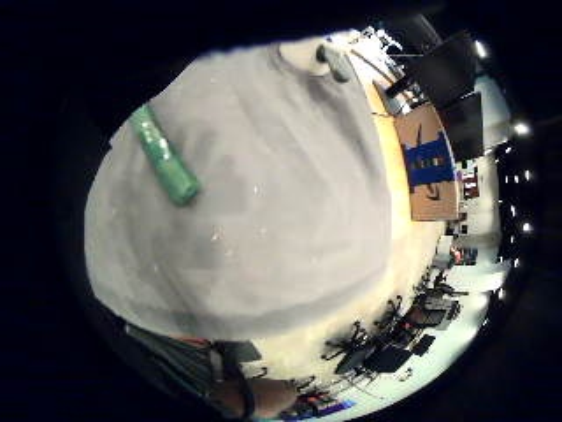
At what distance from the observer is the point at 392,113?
392mm
